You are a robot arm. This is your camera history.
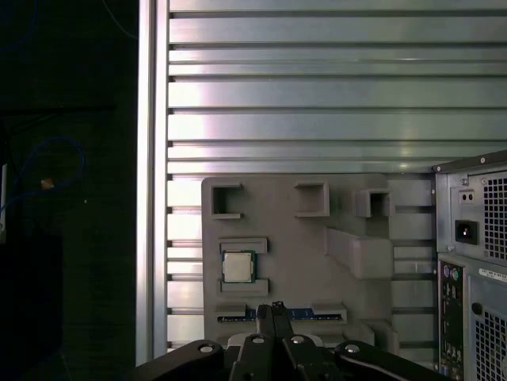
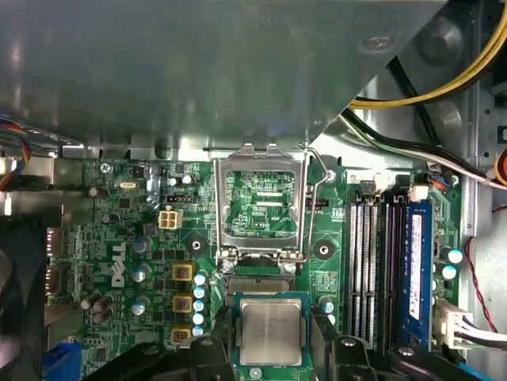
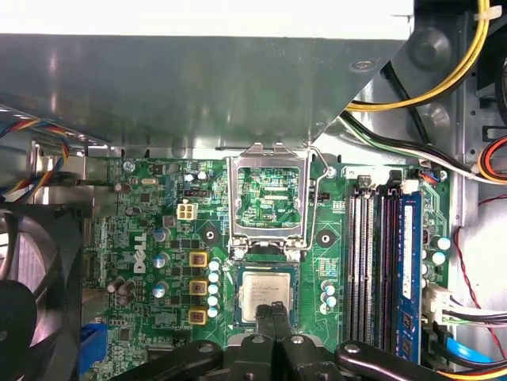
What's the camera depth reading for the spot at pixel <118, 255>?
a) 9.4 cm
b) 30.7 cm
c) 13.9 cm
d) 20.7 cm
d) 20.7 cm
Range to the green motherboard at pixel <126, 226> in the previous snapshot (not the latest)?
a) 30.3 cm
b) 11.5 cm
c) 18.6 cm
c) 18.6 cm
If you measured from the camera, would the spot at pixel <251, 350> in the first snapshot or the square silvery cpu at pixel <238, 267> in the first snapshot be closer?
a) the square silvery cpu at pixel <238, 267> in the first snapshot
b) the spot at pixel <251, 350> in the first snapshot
b) the spot at pixel <251, 350> in the first snapshot
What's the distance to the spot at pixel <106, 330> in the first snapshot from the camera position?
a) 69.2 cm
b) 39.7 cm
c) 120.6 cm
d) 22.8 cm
c) 120.6 cm
